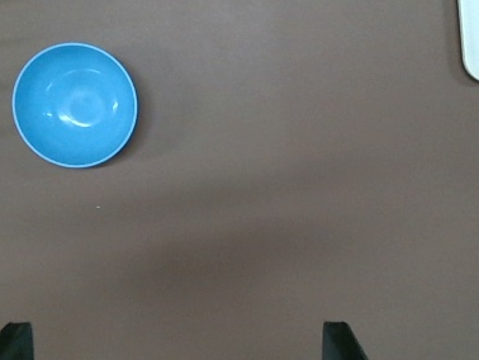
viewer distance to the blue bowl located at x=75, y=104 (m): 0.57
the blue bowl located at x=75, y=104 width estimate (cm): 13
